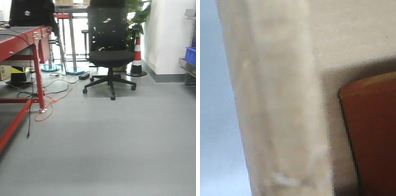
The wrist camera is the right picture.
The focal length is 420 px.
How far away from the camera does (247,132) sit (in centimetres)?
10.0

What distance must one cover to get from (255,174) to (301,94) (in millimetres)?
42

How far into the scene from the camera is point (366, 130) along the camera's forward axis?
247mm

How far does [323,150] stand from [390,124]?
0.510ft

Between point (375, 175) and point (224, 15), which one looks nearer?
point (224, 15)

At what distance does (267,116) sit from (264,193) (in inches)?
0.84

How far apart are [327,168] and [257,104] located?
1.8cm

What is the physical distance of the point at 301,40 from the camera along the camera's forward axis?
0.247ft

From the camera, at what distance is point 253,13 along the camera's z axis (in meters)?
0.073

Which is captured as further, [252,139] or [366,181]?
[366,181]

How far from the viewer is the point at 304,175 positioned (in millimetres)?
78

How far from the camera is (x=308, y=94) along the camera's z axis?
0.076 m

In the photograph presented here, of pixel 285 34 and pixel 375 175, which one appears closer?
pixel 285 34

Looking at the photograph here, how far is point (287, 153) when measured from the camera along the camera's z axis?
77 millimetres

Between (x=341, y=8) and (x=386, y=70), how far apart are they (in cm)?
4.7

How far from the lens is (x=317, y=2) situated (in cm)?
26.0

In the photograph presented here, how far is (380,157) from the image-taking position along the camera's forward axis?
24.4 cm

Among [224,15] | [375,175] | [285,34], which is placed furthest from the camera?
[375,175]

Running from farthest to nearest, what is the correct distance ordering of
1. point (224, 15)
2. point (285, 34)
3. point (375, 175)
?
point (375, 175), point (224, 15), point (285, 34)

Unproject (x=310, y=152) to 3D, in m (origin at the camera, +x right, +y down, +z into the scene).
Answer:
(0.002, 0.010, 0.077)

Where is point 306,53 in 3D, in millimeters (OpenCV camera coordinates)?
(1, -8, 76)

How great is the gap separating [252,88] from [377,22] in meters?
0.198

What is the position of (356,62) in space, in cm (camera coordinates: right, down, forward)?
(3.6, -2.2, 26.2)
